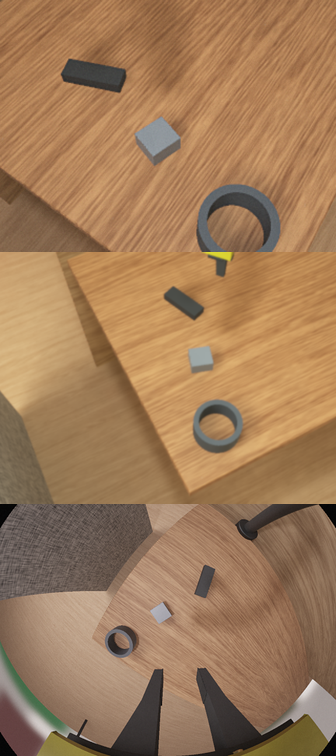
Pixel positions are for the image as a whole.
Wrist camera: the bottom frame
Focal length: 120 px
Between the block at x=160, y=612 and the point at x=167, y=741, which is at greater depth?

point at x=167, y=741

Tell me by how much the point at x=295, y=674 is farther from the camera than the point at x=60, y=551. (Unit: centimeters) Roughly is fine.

20

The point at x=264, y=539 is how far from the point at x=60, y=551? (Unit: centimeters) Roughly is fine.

84

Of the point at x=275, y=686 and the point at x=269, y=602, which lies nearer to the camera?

point at x=269, y=602

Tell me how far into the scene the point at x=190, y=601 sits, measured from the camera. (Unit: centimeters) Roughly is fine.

37

